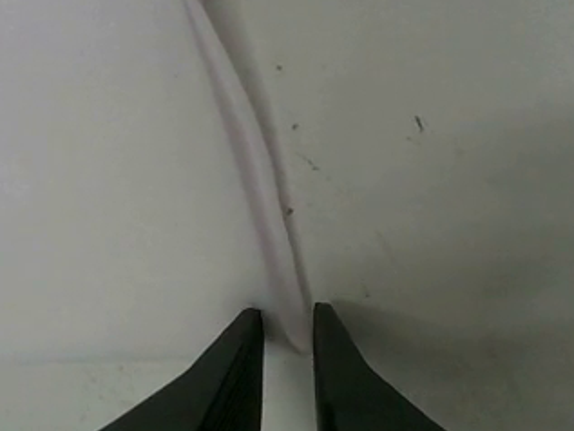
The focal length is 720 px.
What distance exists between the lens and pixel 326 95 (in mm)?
140

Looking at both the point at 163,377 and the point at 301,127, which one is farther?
the point at 163,377

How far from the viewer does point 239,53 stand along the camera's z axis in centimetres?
15.0

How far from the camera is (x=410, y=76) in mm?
129

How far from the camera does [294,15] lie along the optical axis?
0.140m

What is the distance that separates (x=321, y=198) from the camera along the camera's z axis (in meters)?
0.145

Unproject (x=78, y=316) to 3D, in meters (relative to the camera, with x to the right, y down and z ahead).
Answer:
(-0.058, 0.028, 0.199)

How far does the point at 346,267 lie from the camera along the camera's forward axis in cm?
14.5

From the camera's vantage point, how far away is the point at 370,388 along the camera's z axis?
0.097 m

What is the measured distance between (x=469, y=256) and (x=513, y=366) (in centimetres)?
2.2

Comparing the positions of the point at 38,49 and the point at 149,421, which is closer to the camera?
the point at 149,421

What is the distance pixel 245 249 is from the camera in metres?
0.159

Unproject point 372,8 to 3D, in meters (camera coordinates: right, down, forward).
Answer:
(0.016, -0.038, 0.130)

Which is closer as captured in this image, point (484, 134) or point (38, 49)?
point (484, 134)

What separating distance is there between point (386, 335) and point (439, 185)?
0.109ft

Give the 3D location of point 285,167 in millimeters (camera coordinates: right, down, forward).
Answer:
(0, -10, 149)

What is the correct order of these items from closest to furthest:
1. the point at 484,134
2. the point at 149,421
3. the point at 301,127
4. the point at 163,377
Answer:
the point at 149,421, the point at 484,134, the point at 301,127, the point at 163,377

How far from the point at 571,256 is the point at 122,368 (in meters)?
0.123

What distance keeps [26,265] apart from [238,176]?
0.285 ft

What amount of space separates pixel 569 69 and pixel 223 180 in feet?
0.252

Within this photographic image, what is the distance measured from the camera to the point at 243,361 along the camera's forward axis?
114mm

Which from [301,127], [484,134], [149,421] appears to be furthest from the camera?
[301,127]
